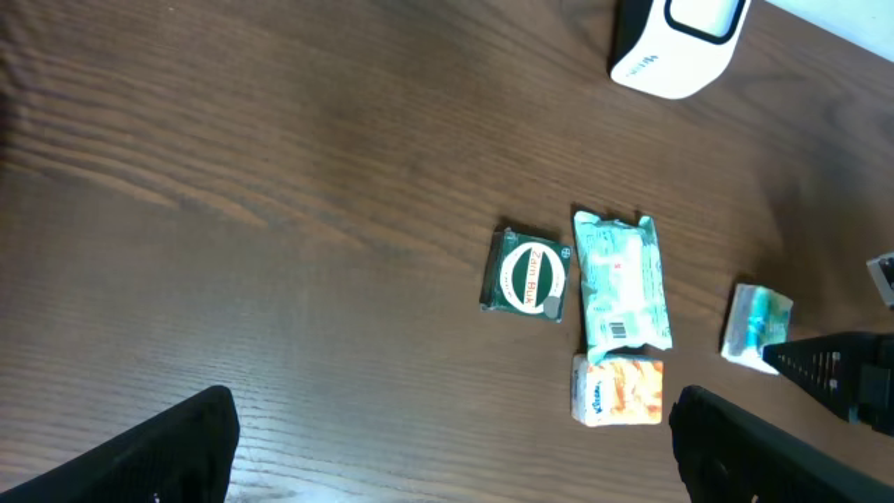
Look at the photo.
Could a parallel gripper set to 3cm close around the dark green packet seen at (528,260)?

Nope.

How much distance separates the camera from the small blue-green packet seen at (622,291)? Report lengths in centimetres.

The small blue-green packet seen at (622,291) sits about 37.4cm away.

